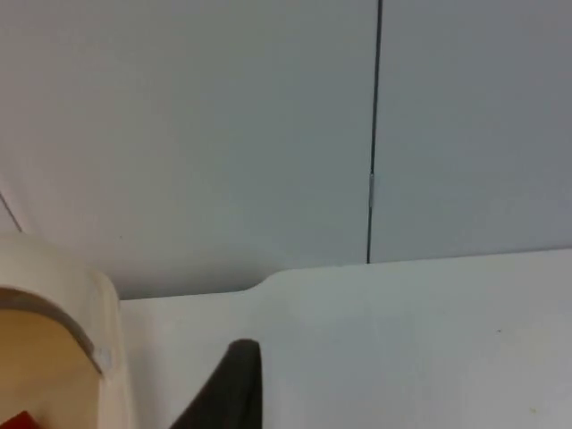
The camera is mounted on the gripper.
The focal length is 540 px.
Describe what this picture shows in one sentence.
A mostly empty white surface sits in front of pale grey panels, with a curved white object with a tan area at the left and a dark shape at the bottom edge.
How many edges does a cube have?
12 edges
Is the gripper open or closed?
Can't tell from this view
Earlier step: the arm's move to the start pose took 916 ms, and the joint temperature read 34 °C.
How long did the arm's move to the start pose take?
916 ms
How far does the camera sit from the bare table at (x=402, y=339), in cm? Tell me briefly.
Approximately 61 centimeters.
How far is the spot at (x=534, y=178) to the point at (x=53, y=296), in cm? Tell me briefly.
50 centimeters
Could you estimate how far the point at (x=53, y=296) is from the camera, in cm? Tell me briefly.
40 centimeters or so.
